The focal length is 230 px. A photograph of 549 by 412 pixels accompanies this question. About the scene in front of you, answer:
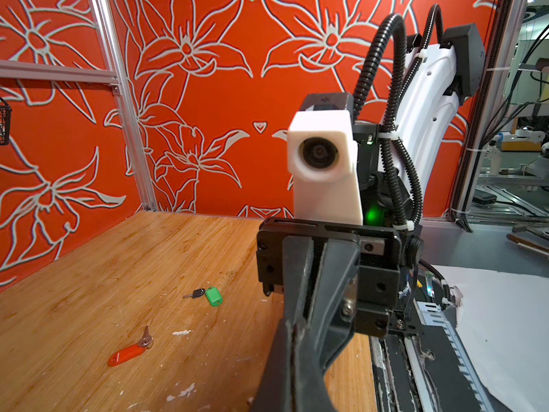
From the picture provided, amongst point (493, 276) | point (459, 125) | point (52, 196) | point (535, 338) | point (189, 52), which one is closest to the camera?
point (535, 338)

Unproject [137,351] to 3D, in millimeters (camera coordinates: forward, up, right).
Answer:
(368, -204, -204)

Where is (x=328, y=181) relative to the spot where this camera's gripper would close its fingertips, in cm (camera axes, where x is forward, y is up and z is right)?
(2.6, 6.0, 2.3)

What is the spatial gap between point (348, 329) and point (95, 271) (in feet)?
1.992

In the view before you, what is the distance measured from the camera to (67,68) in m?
0.605

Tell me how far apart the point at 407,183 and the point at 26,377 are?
0.558m

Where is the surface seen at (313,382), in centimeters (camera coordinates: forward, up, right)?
(6.5, -4.6, 1.1)

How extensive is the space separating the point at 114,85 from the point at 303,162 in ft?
2.824

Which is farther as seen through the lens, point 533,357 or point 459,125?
point 459,125

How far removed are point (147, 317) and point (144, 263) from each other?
0.562ft

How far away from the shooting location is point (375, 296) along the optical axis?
15.3 cm

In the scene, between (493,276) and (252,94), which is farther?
(252,94)

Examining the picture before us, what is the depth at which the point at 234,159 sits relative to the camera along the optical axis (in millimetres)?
784

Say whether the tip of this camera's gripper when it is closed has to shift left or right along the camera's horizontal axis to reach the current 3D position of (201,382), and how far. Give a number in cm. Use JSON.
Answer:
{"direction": "left", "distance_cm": 10.2}

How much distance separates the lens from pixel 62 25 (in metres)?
0.600

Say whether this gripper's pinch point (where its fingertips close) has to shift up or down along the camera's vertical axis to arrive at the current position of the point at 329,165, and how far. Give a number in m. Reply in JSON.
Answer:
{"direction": "up", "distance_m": 0.068}

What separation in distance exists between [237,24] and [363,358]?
2.528ft

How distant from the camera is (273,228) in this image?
0.535 ft

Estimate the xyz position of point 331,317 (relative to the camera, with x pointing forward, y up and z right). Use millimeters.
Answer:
(116, -52, 29)

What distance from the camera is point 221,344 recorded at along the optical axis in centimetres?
36.7

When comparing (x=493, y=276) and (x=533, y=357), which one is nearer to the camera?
(x=533, y=357)

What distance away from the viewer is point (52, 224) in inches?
24.39

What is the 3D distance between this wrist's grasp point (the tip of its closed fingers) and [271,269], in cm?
7.8

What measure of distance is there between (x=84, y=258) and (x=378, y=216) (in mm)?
684

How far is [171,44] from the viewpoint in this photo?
2.264 ft

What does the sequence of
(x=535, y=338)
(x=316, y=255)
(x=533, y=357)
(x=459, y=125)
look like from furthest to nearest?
(x=459, y=125), (x=535, y=338), (x=533, y=357), (x=316, y=255)

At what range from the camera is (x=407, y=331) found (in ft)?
1.162
